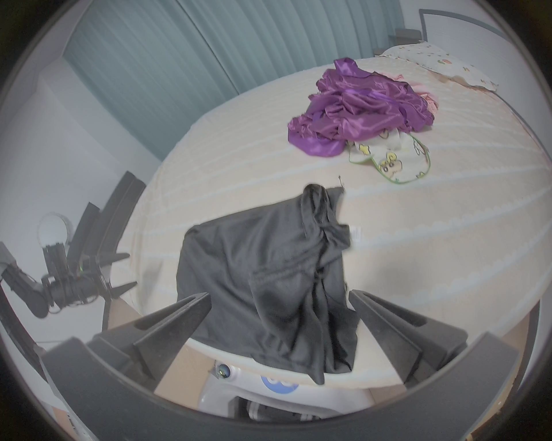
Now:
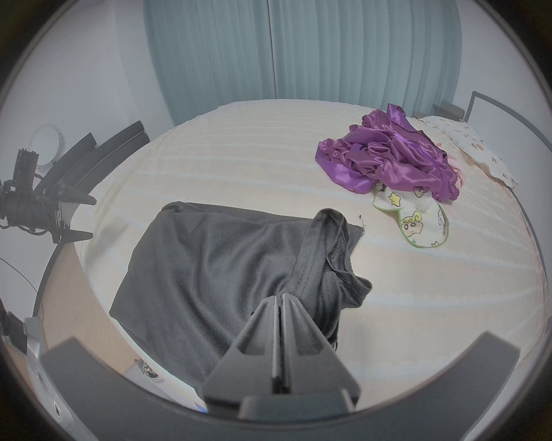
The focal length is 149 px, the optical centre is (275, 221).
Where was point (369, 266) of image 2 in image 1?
[358, 216]
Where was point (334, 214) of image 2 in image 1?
[314, 186]
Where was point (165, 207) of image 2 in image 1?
[186, 234]
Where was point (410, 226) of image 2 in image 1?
[390, 167]
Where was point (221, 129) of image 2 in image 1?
[202, 148]
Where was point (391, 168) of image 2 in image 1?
[349, 125]
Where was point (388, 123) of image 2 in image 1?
[341, 78]
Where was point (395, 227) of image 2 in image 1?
[375, 173]
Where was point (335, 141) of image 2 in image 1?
[299, 118]
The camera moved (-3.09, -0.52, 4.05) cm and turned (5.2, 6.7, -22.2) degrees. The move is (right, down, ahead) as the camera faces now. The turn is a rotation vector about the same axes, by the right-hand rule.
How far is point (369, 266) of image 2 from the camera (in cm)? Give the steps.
Match in image 1: (358, 216)
Lens distortion: too large to triangulate
Estimated depth: about 15.5 cm
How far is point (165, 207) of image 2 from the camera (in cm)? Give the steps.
Match in image 1: (186, 234)
Lens distortion: too large to triangulate
Estimated depth: about 21.2 cm
